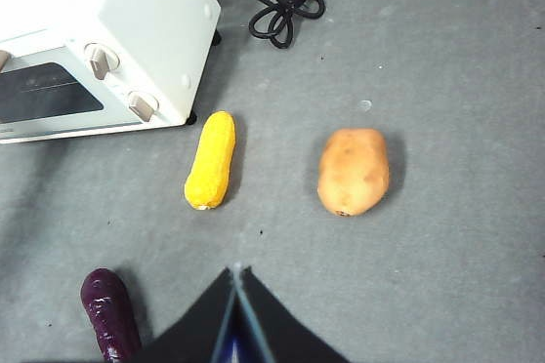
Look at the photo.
If the yellow corn cob were moved to the other side of the purple eggplant, which way would it travel in the picture, left or right?
Answer: left
If you cut out the purple eggplant and the yellow corn cob and pasted them in a row keeping their left-to-right order, which would be leftmost, the yellow corn cob or the purple eggplant?
Answer: the purple eggplant
Measuring distance in pixels from the image's bottom edge, which of the yellow corn cob or the purple eggplant is closer?
Answer: the purple eggplant
Plotting raw top-origin pixel (x, y) centers on a standard y-up chart, which point sits nearer the chart's top, the purple eggplant or the brown-orange potato?
Answer: the purple eggplant
